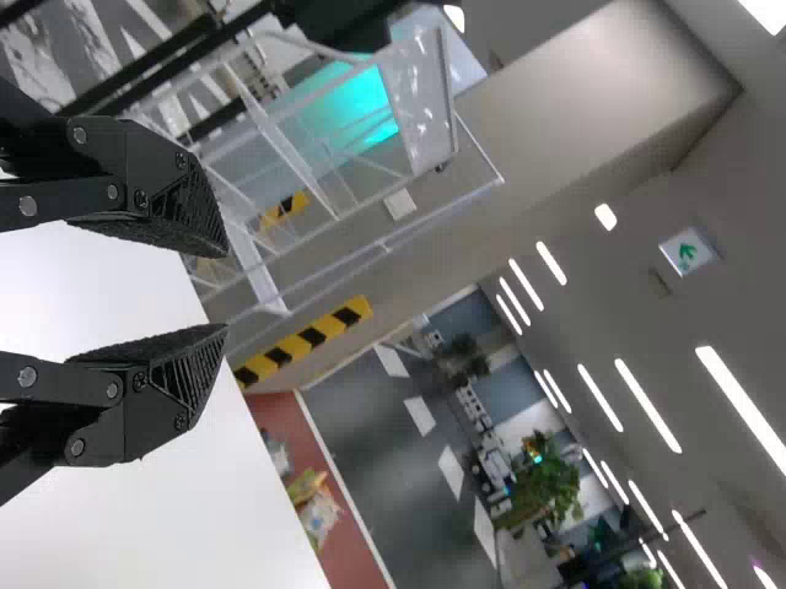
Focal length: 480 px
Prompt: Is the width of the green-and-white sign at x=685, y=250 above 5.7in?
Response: Yes

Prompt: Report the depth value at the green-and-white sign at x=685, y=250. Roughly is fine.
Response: ~113in

